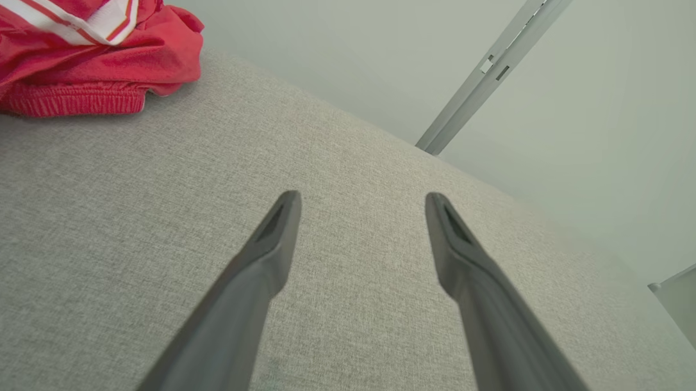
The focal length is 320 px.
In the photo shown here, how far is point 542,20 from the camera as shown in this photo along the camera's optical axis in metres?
0.599

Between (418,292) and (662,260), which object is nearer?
(418,292)

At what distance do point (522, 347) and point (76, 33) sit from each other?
26.3cm

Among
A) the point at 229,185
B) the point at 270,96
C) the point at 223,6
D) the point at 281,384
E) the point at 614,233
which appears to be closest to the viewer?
the point at 281,384

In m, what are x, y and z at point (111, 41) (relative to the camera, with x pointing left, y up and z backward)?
(0.159, 0.103, -0.201)

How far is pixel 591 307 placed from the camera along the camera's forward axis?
1.210 ft

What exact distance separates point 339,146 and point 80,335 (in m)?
0.256

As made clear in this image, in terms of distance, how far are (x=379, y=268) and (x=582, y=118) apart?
0.750 metres

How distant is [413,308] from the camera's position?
232mm

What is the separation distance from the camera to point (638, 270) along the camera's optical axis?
1.003m

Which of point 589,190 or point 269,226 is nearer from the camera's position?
point 269,226

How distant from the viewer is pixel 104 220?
0.171 m

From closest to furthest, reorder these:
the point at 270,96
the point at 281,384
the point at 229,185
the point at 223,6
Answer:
1. the point at 281,384
2. the point at 229,185
3. the point at 270,96
4. the point at 223,6

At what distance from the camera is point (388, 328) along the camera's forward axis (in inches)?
8.37

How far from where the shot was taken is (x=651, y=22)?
58.2 cm

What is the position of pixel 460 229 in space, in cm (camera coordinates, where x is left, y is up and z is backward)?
(-3.2, -1.0, -9.0)

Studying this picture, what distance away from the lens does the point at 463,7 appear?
0.588 metres

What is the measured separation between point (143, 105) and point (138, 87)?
17mm

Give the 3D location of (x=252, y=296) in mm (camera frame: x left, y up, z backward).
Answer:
(22, -23, -72)

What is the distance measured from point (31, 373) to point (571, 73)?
0.887 meters

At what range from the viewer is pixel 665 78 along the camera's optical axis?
2.115ft

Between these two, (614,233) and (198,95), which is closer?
(198,95)

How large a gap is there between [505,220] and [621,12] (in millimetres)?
538
